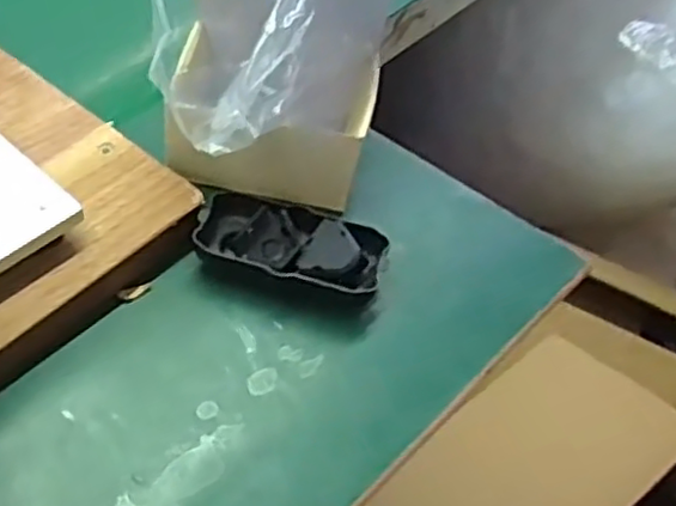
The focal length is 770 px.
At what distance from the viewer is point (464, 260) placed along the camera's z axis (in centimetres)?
51.0

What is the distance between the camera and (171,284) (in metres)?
0.455

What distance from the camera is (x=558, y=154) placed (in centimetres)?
128.7

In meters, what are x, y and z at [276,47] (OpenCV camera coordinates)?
(-0.035, -0.107, 0.421)

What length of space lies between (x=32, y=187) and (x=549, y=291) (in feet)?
1.039

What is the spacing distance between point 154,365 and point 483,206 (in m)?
0.243

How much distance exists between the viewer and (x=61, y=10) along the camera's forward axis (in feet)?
2.501

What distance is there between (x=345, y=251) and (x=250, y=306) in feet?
0.209

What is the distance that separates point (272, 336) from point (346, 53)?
7.10 inches

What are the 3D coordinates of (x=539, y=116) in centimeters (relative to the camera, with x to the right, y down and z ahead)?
(27.9, -19.2, 123.7)

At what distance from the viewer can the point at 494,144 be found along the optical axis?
4.199ft

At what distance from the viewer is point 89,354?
41.4cm

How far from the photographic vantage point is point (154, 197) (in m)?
0.462

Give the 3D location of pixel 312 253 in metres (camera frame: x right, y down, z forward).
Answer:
(-0.017, 0.001, 0.461)

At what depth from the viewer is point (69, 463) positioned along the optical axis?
0.374 meters

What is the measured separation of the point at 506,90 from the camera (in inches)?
48.06

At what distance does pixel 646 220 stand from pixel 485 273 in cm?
96.2

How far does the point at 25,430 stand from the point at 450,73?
0.959 m
